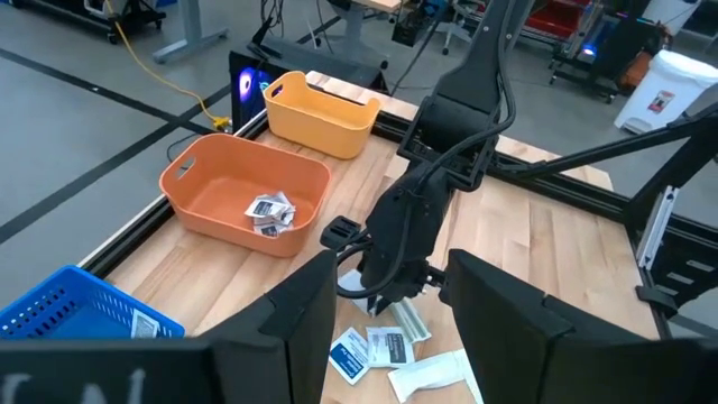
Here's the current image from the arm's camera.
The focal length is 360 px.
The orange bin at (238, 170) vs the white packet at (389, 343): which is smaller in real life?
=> white packet
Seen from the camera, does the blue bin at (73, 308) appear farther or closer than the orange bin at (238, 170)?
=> closer
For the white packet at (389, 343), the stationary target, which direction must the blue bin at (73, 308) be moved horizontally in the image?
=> right
